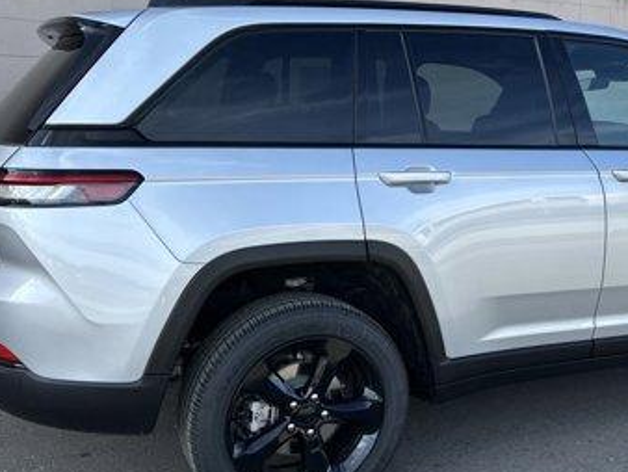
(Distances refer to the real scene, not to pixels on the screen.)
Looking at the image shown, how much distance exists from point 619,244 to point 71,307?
84.5 inches

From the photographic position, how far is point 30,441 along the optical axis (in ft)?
13.3

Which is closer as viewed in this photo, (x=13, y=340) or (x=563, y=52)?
(x=13, y=340)

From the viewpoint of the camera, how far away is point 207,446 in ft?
9.79

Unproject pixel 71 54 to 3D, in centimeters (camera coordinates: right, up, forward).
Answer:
(-84, 64, 311)

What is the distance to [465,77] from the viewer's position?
3451mm

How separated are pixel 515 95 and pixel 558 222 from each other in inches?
22.3

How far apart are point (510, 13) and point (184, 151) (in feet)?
5.23

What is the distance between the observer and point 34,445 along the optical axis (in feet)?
13.1

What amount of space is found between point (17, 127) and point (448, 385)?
1.84 meters

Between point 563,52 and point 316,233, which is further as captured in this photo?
point 563,52

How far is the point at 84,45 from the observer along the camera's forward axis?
3.08 m

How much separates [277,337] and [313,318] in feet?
0.47

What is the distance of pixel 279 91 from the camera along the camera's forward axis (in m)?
3.16

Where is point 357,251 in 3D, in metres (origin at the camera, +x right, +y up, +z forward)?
(0.16, -0.06, 3.10)

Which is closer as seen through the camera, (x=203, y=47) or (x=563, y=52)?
(x=203, y=47)

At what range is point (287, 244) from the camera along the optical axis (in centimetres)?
301

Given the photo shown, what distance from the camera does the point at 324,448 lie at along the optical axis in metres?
3.23

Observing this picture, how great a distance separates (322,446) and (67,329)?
1.01 m

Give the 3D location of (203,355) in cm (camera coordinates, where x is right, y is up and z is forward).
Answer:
(-37, -41, 302)

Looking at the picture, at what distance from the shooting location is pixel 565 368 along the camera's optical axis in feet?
11.7
